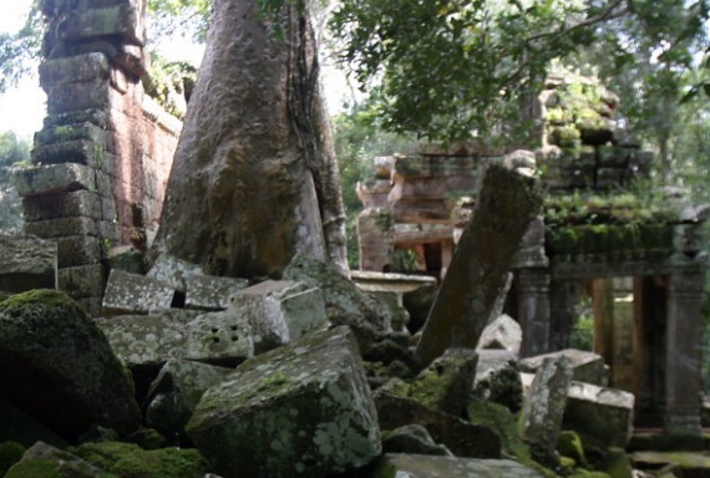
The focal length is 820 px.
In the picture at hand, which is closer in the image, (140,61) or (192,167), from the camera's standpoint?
(192,167)

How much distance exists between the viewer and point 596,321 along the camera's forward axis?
50.1 feet

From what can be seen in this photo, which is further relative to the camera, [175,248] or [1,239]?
[175,248]

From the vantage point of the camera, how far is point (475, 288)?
4.94 metres

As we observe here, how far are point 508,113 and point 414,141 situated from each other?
6841 millimetres

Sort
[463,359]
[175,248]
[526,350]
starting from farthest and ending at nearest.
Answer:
[526,350] → [175,248] → [463,359]

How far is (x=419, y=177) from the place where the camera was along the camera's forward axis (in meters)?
13.5

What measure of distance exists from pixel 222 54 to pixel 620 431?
4.39 meters

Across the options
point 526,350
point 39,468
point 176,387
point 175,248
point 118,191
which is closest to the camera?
point 39,468

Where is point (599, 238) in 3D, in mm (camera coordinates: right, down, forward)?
(3249, 9, 11093)

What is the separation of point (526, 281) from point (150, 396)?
832 centimetres

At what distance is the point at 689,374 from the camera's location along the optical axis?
10.5 meters

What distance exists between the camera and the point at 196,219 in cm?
642

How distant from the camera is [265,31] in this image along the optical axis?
6.54m

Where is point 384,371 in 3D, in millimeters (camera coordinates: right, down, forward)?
(163, 749, 4566)

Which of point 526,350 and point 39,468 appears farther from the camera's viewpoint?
point 526,350

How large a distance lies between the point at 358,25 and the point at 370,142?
4359 millimetres

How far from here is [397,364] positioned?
4725mm

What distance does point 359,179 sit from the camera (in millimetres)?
12344

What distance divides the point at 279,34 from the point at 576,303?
7503 millimetres

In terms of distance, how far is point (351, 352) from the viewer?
9.20 ft

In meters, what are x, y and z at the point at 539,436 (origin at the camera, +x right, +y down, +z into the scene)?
(1.08, 1.15, 4.73)

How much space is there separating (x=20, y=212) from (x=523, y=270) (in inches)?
249
